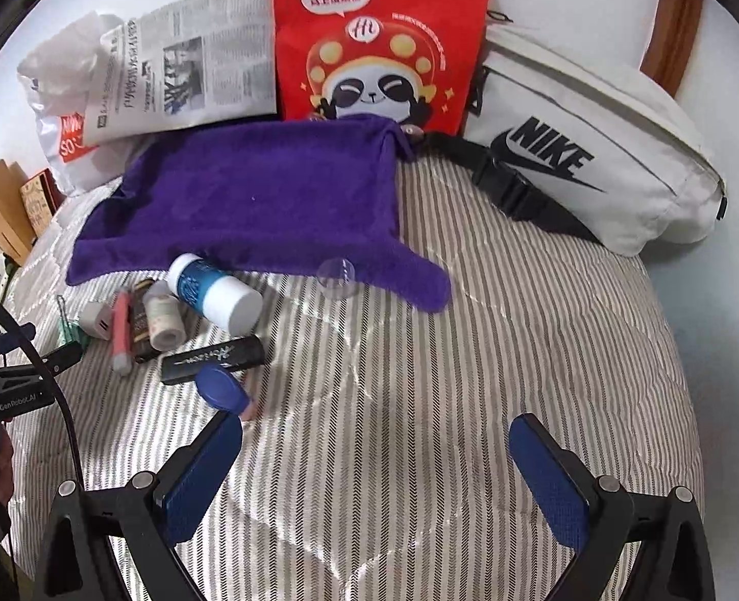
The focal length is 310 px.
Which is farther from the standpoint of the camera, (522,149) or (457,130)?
(457,130)

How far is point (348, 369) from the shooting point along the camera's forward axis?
0.20m

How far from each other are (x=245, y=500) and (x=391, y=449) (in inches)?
3.73

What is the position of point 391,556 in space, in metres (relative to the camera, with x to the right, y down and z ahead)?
(0.012, 0.143, 0.133)

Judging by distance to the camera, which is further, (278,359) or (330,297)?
(330,297)

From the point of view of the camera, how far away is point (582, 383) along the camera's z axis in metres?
0.20

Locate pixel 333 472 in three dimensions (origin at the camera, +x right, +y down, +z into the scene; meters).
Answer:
(-0.022, 0.099, 0.162)

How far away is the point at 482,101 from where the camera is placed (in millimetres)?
301

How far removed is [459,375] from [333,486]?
0.11 metres

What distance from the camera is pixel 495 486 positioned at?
15.6 centimetres

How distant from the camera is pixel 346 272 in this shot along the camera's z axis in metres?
0.23

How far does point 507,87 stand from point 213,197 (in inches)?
13.50

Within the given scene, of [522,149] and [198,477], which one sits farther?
[522,149]

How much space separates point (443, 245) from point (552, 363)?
0.442 ft

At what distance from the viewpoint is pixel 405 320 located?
22.0cm

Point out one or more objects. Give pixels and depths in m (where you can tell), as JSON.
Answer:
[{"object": "red panda paper bag", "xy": [375, 53], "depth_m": 0.270}, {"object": "white Nike waist bag", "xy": [589, 155], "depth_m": 0.237}, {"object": "clear dome", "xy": [337, 278]}]

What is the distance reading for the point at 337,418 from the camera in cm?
18.0

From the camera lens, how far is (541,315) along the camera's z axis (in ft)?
0.75
